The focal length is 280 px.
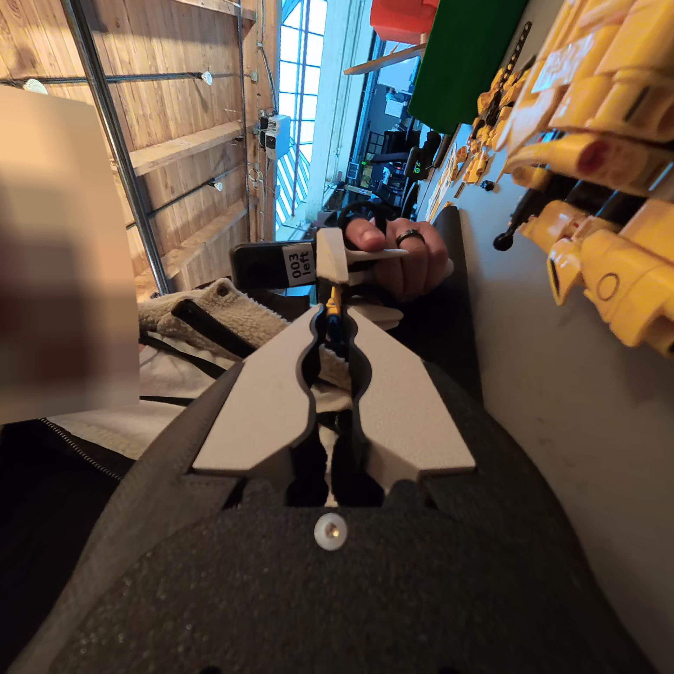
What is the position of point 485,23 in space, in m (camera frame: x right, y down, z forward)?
(0.186, -0.392, 0.354)

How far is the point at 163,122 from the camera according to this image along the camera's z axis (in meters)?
3.235

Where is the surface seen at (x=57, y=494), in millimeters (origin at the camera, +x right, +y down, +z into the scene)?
(-220, 124, 223)

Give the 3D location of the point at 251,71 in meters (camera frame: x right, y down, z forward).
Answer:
(-1.250, -3.905, 4.152)

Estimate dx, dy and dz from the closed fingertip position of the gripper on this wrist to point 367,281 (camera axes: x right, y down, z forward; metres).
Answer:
(0.026, -0.031, 0.081)

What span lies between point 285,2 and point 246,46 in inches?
58.23

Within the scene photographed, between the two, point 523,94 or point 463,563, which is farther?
point 523,94

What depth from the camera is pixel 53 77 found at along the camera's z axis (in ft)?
6.979

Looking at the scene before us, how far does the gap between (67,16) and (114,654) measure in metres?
3.249

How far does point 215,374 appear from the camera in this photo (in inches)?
12.62

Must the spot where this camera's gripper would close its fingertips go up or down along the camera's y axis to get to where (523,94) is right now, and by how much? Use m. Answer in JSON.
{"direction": "up", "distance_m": 0.059}

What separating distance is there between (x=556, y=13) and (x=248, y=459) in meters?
0.422

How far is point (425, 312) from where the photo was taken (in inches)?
11.35

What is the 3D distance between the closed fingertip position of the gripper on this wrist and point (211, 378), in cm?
23.0

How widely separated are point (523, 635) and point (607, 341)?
115 millimetres

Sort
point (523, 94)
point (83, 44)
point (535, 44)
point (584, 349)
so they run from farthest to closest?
point (83, 44) → point (535, 44) → point (584, 349) → point (523, 94)

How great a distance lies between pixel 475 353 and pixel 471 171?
0.252m

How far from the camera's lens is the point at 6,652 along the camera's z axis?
0.166m

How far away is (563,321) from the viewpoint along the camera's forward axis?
0.136m

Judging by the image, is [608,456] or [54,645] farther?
[608,456]

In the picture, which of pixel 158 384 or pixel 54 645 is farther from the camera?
pixel 158 384

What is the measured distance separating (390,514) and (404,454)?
16mm

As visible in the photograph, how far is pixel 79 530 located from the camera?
21.0 cm

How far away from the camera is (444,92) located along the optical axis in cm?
40.5

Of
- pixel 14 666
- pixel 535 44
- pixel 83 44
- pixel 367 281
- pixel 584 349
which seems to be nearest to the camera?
pixel 14 666

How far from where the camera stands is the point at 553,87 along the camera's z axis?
0.227ft

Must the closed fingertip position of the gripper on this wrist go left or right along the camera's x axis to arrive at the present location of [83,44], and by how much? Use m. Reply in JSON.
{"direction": "left", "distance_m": 1.733}
